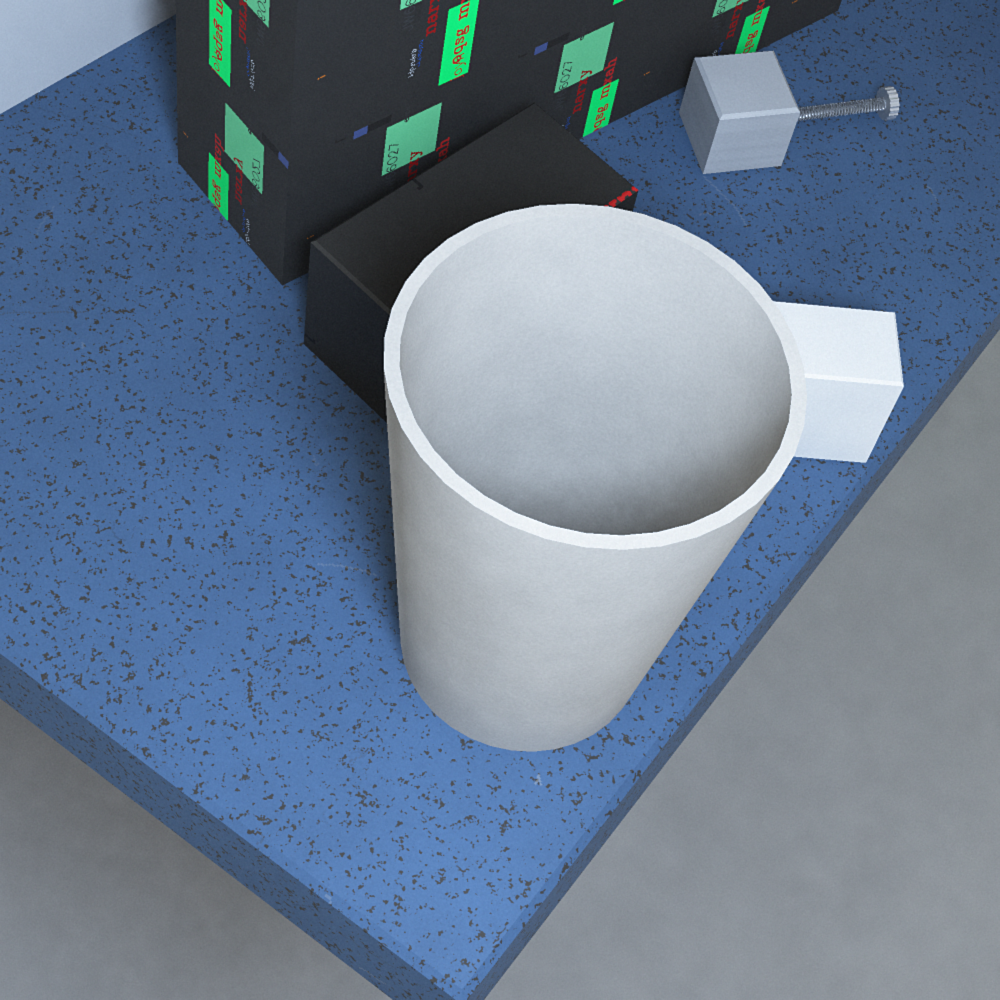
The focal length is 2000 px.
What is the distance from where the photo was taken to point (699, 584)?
398 mm

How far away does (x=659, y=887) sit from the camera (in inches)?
47.27

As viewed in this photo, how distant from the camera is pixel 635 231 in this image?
1.330ft

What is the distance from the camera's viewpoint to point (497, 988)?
3.786 ft

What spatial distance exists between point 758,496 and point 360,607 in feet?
0.44

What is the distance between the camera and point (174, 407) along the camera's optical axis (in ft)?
1.63

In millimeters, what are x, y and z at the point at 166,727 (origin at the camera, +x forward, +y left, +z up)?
(450, 75, -51)

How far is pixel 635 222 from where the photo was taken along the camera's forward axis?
0.40m

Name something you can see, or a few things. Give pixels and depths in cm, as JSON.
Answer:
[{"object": "cup", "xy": [579, 432], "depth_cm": 45.2}]

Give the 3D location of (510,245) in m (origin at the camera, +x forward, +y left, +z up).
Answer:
(0.405, -0.002, 0.052)

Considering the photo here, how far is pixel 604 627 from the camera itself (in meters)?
0.39

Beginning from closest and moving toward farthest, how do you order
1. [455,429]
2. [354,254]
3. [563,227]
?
[563,227]
[455,429]
[354,254]

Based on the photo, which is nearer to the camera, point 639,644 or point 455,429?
point 639,644

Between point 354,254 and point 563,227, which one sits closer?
point 563,227

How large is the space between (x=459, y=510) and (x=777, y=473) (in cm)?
6.0

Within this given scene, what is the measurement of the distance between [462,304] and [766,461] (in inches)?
2.79

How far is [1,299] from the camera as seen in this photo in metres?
0.51

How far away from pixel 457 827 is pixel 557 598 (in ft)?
0.28
